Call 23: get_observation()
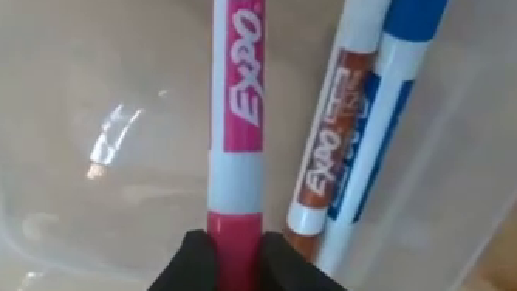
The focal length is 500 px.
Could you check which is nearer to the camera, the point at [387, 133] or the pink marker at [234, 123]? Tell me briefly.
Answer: The pink marker at [234, 123] is in front.
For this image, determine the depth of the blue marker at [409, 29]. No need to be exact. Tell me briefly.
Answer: Maybe 12 cm.
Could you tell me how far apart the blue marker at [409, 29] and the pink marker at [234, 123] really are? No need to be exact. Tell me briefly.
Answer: Roughly 5 cm in a straight line.
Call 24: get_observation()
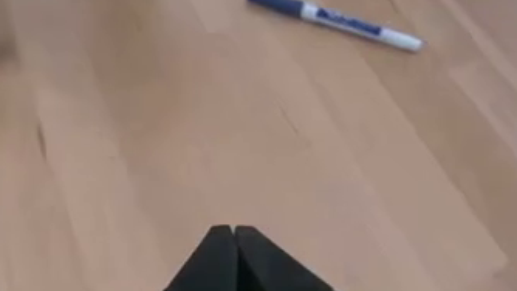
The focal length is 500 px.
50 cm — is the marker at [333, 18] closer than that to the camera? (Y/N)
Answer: Y
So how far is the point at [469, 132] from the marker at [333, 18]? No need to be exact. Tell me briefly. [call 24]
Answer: I get 13 cm.
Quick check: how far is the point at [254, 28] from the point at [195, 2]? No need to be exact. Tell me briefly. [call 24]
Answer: My estimate is 6 cm.
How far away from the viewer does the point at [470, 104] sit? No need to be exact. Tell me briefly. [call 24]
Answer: The point at [470, 104] sits about 37 cm away.
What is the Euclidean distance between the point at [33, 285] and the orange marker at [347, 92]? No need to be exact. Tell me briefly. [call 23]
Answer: They're about 16 cm apart.
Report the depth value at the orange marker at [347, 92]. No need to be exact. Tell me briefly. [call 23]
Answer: Approximately 13 cm.
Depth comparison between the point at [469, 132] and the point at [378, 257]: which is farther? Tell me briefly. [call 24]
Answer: Farther: the point at [469, 132]
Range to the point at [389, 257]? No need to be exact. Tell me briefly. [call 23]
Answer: Around 18 cm.
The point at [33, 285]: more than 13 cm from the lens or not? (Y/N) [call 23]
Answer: Y
